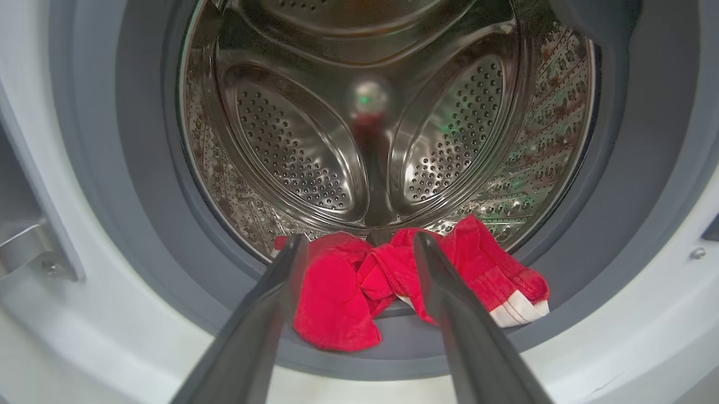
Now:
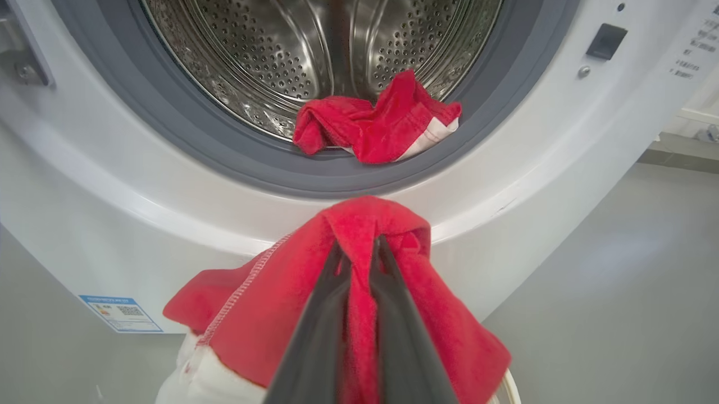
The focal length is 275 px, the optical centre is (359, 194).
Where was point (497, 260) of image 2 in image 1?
out of view
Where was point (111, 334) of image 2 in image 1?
out of view
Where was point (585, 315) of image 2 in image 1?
out of view
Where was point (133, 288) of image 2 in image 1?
out of view
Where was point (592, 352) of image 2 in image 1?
out of view
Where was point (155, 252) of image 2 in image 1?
out of view
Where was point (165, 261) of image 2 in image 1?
out of view
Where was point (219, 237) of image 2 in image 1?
out of view
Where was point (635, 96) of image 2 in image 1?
out of view
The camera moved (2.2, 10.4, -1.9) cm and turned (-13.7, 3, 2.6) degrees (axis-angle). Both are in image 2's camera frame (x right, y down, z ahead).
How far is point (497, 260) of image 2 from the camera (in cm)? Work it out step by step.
Match in image 1: out of view, so can't triangulate
Estimated depth ≈ 32.5 cm
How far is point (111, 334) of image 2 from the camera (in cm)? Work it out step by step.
Match in image 1: out of view, so can't triangulate
Estimated depth ≈ 39.2 cm
